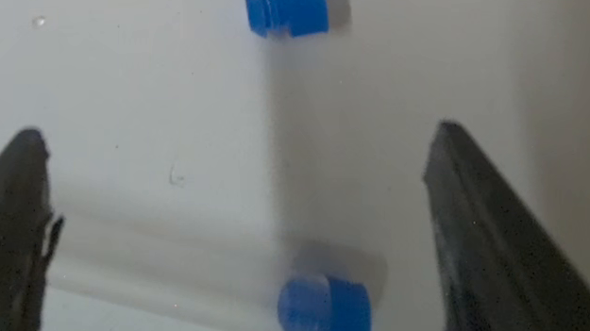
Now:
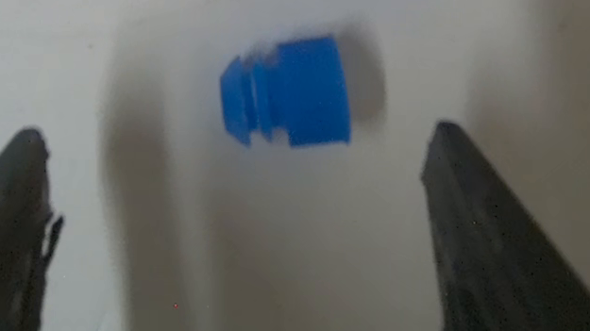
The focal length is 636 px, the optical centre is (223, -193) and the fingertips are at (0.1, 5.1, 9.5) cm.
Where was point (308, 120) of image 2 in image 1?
[302, 20]
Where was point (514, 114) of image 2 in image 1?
[435, 19]
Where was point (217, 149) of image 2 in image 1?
[245, 40]
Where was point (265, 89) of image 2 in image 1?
[274, 4]
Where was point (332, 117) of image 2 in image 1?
[317, 19]
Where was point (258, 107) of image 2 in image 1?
[271, 15]
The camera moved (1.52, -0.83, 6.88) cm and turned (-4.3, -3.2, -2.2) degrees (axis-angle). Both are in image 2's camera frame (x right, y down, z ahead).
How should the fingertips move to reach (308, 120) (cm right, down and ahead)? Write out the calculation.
In image 1: (302, 20)
Lens distortion: small
With the camera's turn undone = (302, 20) rotated by (4.3, 3.2, 2.2) degrees = (329, -27)
Parallax in y = -27 − 120 = -147 px
Pixels from centre = -27 − (-193) = 166 px
Depth = (focal length × move down − pixels from centre × move ahead) ÷ parallax = (636 × (-0.83) − 166 × 6.88) ÷ (-147) = (-527.88 − 1142.08) ÷ (-147) = -1669.96 ÷ (-147) = 11.4 cm
Right of the camera ≈ 1.5 cm
Down from the camera ≈ 5.2 cm
From the fingertips = (right, down, depth) − fingertips = (1.5, 5.2, 11.4) − (0.1, 5.1, 9.5) = (1.4, 0.1, 1.9) cm
Is that point where the fingertips would close? no
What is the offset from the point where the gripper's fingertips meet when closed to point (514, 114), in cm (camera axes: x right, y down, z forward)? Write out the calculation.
In image 1: (435, 19)
Lens distortion: small
With the camera's turn undone = (435, 19) rotated by (4.3, 3.2, 2.2) degrees = (463, -21)
Parallax in y = -21 − 114 = -135 px
Pixels from centre = -21 − (-193) = 172 px
Depth = (focal length × move down − pixels from centre × move ahead) ÷ parallax = (636 × (-0.83) − 172 × 6.88) ÷ (-135) = (-527.88 − 1183.36) ÷ (-135) = -1711.24 ÷ (-135) = 12.7 cm
Right of the camera ≈ 5.8 cm
Down from the camera ≈ 5.7 cm
From the fingertips = (right, down, depth) − fingertips = (5.8, 5.7, 12.7) − (0.1, 5.1, 9.5) = (5.7, 0.6, 3.2) cm
Is that point where the fingertips would close? no
